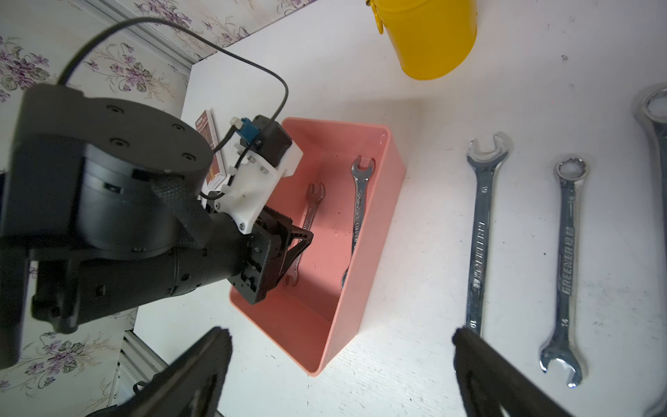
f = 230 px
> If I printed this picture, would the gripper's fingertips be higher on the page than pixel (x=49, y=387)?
yes
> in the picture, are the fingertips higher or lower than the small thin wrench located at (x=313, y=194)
lower
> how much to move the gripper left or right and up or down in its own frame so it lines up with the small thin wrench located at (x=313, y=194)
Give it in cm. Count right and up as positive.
-3.3, -5.6
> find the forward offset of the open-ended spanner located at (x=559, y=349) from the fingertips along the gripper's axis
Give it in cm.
6.3
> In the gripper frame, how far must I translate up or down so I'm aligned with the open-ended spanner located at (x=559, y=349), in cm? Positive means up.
-9.7
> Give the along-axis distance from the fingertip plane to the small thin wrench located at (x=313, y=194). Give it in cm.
26.6
